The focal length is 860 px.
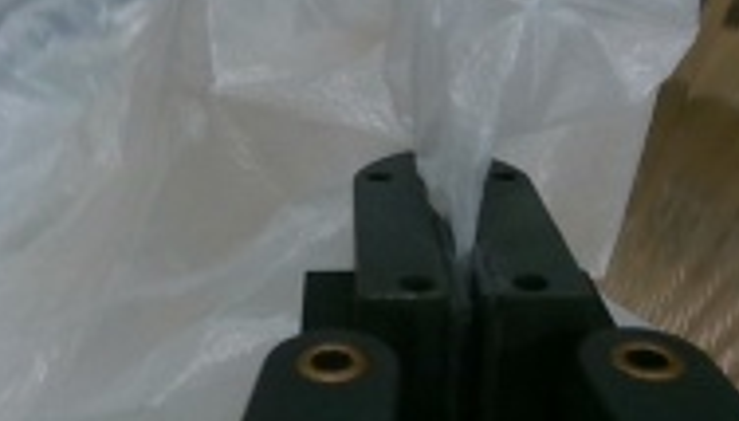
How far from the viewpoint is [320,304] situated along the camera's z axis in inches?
3.57

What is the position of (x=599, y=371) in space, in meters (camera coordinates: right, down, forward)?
(0.019, 0.013, 0.072)

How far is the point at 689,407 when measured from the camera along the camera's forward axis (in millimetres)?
67

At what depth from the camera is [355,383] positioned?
71 mm

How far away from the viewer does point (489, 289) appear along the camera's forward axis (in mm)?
81

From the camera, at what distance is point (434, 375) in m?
0.082

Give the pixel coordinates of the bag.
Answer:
(123, 230)

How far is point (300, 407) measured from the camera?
0.068 metres

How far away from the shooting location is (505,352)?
0.264 feet

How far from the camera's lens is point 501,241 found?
0.091 metres
